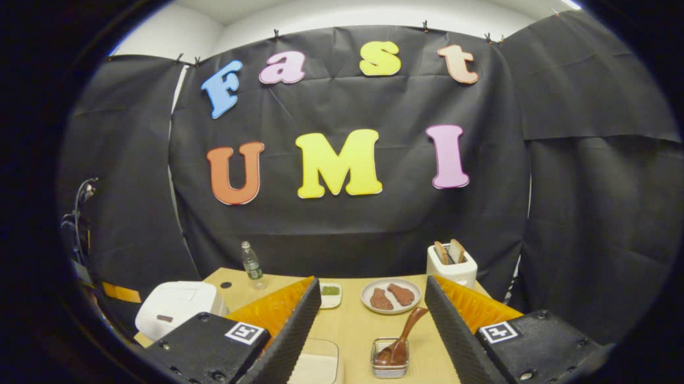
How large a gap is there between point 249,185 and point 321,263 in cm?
52.3

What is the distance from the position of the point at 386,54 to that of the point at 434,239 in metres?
1.09

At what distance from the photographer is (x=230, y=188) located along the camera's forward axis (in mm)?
933

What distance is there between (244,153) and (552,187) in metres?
1.46

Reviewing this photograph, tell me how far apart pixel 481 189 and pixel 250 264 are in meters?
1.04

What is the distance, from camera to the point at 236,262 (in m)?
0.95

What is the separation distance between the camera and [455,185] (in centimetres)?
83.2

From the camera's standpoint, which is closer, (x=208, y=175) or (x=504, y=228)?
(x=504, y=228)

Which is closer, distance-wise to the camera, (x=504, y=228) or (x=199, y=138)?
(x=504, y=228)

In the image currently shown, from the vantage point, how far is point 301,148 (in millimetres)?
920

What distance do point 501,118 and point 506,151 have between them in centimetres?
20.4

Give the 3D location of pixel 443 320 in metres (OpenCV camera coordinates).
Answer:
(0.054, 0.082, 0.088)

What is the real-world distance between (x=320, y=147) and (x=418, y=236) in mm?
615

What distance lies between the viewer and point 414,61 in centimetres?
86.7

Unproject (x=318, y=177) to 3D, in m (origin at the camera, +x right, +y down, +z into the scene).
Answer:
(-0.101, -0.070, 0.918)

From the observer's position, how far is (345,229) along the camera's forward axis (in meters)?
0.89

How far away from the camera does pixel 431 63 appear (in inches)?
33.63

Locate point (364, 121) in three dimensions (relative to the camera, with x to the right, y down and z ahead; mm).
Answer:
(93, -359, 905)

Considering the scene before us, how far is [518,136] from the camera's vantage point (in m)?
0.78

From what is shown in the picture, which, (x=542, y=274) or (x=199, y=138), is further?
(x=199, y=138)

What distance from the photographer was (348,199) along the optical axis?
89.6cm
